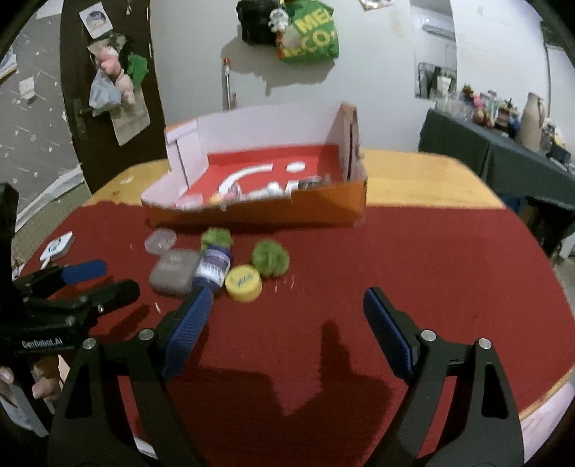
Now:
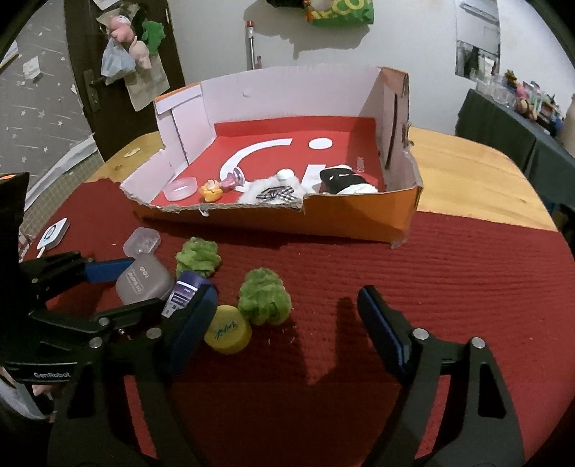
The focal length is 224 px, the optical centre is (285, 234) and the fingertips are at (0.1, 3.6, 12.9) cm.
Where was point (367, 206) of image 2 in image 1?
[333, 195]
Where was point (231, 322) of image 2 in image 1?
[248, 274]
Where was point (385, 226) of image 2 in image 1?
[347, 210]
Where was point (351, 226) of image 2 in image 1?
[324, 212]
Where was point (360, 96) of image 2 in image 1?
[325, 128]
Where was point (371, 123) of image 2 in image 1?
[334, 148]
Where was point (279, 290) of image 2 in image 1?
[281, 251]
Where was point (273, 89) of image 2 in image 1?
[256, 125]
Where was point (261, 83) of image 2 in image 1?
[244, 119]
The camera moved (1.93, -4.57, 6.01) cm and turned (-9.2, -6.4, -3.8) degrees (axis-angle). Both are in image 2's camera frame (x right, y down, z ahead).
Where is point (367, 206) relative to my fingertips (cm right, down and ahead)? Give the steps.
Match in image 1: (333, 195)
Lens distortion: small
Corrected for the turn = (333, 195) rotated by (9.2, 6.4, 3.8) degrees = (367, 159)
Disparity in y = 159 - 206 = -47 px
Pixels from centre = 159 - 234 = -75 px
Depth = (focal length * move down - pixels from centre * move ahead) / disparity = (224 * (-4.57) - (-75) * 6.01) / (-47) = (-1023.68 - (-450.75)) / (-47) = -572.93 / (-47) = 12.2 cm
Right of the camera ≈ 4.7 cm
Down from the camera ≈ -1.6 cm
Offset = (right, down, depth) - fingertips = (4.7, -1.6, 12.2) - (0.1, 3.6, 12.9) = (4.6, -5.2, -0.7) cm
Between the fingers? no
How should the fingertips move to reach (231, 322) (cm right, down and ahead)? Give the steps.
Match in image 1: (248, 274)
Lens distortion: too large to triangulate
Depth ≈ 11.5 cm
Right of the camera ≈ -3.0 cm
Down from the camera ≈ 4.9 cm
Offset = (right, down, depth) - fingertips = (-3.0, 4.9, 11.5) - (0.1, 3.6, 12.9) = (-3.1, 1.3, -1.4) cm
Between the fingers? maybe
